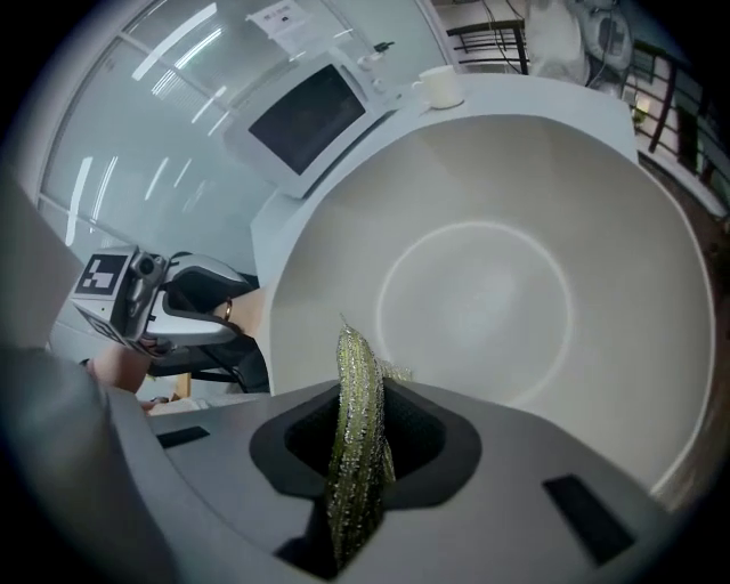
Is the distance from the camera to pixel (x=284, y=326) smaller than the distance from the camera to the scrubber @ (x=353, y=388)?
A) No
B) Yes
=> A
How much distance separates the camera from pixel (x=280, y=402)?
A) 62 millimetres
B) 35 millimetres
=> A
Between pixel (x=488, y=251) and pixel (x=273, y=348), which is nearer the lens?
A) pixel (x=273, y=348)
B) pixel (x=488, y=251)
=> A
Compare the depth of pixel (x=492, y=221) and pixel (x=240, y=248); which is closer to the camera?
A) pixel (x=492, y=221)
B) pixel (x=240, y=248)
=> A
